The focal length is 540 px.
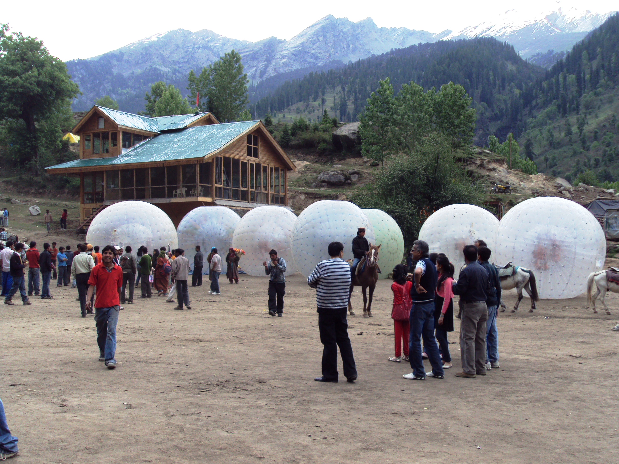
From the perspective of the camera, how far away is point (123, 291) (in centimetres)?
1466

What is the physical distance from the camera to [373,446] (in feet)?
15.4

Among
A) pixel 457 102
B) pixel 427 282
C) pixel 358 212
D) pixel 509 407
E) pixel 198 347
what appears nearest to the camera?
pixel 509 407

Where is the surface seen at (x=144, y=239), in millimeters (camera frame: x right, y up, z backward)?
(-5766, -246, -18703)

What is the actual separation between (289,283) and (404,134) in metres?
32.5

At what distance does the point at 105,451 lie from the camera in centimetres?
443

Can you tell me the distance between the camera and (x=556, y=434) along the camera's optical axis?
509cm

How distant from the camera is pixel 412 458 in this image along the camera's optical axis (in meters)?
4.45

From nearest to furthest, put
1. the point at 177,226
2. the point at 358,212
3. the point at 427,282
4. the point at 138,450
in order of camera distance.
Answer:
1. the point at 138,450
2. the point at 427,282
3. the point at 358,212
4. the point at 177,226

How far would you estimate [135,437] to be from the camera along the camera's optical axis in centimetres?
476

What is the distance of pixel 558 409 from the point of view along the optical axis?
232 inches

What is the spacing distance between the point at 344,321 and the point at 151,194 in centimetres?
2798

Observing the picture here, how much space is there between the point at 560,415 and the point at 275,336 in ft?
18.1

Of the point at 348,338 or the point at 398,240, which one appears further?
the point at 398,240

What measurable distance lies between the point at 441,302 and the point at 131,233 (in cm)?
1364

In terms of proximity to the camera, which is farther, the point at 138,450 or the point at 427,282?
the point at 427,282

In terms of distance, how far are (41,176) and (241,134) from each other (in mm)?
24619

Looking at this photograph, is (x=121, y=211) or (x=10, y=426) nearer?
(x=10, y=426)

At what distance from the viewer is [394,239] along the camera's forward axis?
19.8m

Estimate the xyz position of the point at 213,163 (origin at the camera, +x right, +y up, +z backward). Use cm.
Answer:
(-557, 398, -3095)

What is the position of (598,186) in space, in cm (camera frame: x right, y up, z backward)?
(4149, 657, -7694)

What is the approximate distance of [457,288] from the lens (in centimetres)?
713

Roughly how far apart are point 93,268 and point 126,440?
3668 millimetres
